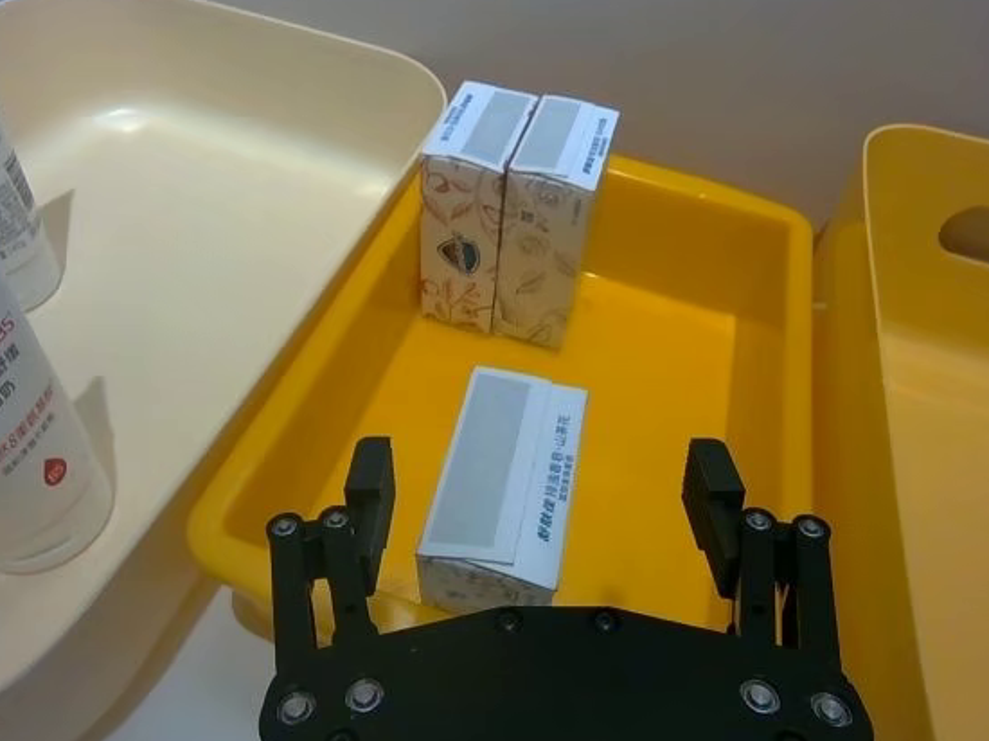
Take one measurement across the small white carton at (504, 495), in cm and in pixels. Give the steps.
Real size ≈ 3.4 cm
Opposite edges: (439, 485), (568, 505)
Size in pixels = √((568 - 439)² + (505 - 485)²) = 131 px
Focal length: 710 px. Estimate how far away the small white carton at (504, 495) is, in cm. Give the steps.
Depth = focal length · real size / size in pixels = 710 · 3.4 / 131 = 18.4 cm
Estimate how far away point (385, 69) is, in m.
0.38
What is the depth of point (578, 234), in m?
0.29
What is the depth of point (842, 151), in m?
0.34
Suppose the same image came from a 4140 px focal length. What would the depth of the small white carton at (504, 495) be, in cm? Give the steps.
Depth = focal length · real size / size in pixels = 4140 · 3.4 / 131 = 107.5 cm
